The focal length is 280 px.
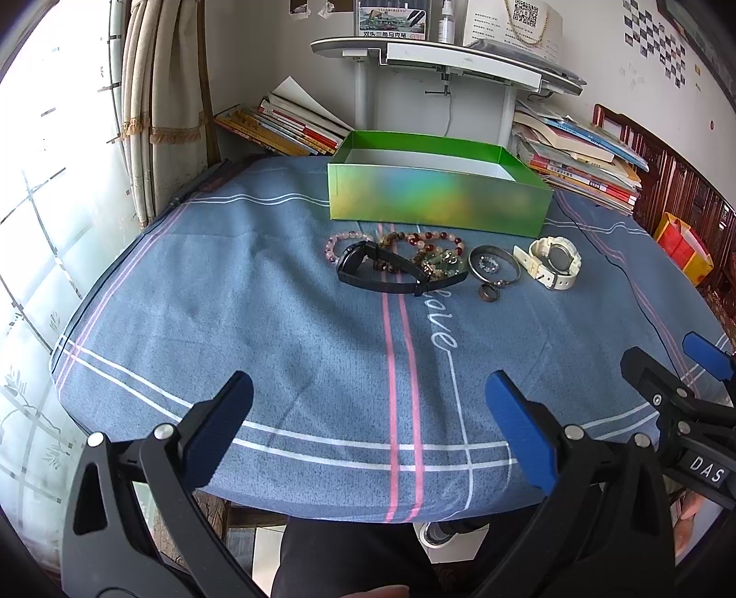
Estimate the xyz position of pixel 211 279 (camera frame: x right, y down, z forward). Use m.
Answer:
(-0.157, -0.013, 0.255)

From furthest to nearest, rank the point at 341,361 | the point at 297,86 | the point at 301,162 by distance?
the point at 301,162
the point at 297,86
the point at 341,361

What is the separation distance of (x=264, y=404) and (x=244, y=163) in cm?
54.1

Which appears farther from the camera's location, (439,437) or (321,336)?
(321,336)

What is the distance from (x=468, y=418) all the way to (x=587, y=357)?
134 mm

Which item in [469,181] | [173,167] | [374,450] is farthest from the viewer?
[173,167]

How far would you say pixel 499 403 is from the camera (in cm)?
9.4

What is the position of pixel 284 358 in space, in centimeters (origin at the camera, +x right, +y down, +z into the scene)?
(-6.0, 4.7, 19.3)

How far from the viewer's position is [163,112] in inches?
10.91

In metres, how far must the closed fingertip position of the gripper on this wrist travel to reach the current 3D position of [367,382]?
0.057

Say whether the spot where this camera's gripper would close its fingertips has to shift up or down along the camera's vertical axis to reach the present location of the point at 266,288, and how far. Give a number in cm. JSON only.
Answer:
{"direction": "up", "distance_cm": 3.9}

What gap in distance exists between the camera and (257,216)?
342 millimetres

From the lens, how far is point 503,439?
14.9 cm

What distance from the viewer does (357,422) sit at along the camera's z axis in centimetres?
16.1

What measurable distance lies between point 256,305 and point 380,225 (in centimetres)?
17.6

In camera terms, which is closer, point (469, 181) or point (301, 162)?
point (469, 181)

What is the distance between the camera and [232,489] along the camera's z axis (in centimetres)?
12.4

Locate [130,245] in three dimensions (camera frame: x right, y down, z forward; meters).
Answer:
(-0.348, -0.069, 0.303)

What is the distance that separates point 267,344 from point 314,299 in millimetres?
57

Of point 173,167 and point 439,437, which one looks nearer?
point 439,437

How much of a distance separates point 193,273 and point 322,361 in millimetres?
185

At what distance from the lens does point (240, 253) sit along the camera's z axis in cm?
28.4

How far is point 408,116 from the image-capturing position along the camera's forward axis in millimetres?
595

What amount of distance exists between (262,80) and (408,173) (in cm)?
54.3

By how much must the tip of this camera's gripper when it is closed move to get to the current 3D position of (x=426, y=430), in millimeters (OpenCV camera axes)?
(36, 50, 26)

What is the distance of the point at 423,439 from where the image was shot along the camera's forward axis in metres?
0.152

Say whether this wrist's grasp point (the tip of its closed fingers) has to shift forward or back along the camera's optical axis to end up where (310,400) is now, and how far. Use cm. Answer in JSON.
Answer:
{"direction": "forward", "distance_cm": 4.0}
